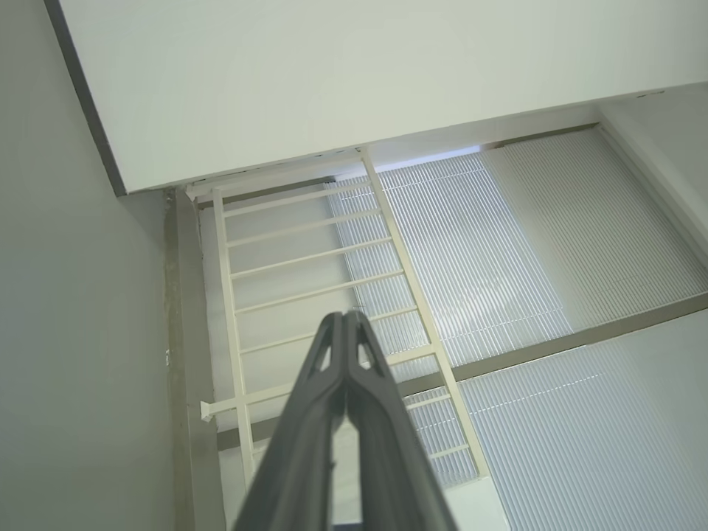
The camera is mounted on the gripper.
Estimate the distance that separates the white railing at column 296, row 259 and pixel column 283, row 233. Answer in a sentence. A string stretched from the white railing at column 296, row 259 to pixel column 283, row 233 would measure 0.12 meters.
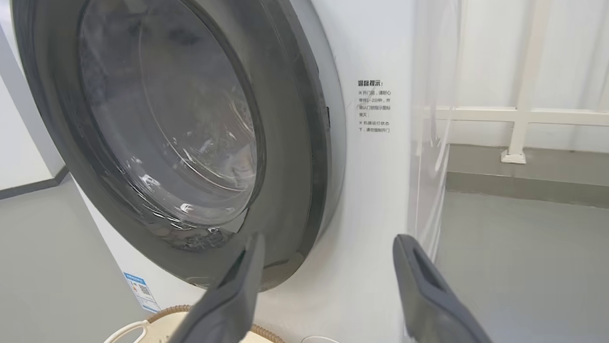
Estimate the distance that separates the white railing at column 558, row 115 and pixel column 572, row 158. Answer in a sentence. A string stretched from the white railing at column 558, row 115 to pixel column 572, row 158 would measure 0.18 meters.
